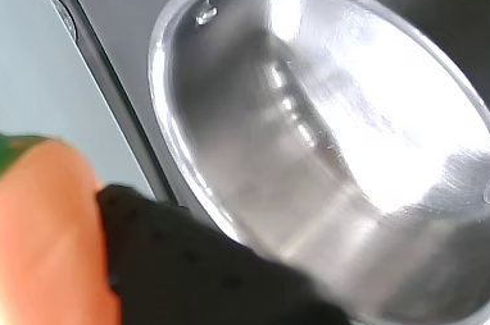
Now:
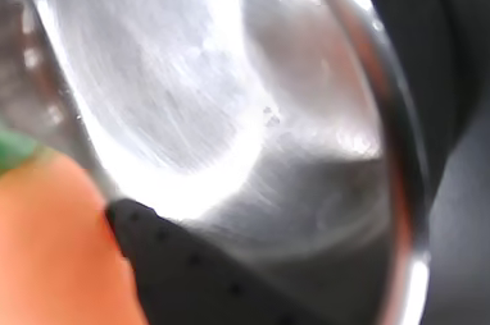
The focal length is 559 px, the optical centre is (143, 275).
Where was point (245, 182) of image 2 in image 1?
[440, 174]
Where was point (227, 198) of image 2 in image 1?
[427, 185]
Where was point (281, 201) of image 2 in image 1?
[461, 185]
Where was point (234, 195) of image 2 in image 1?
[431, 183]
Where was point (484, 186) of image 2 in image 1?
out of view
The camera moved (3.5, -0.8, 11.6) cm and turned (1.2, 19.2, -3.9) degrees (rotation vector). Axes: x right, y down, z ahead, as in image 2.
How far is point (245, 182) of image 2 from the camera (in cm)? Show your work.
Match in image 1: (440, 174)
Lens distortion: too large to triangulate
Depth ≈ 22.2 cm
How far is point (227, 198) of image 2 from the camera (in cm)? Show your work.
Match in image 1: (427, 185)
Lens distortion: too large to triangulate
Depth ≈ 23.2 cm
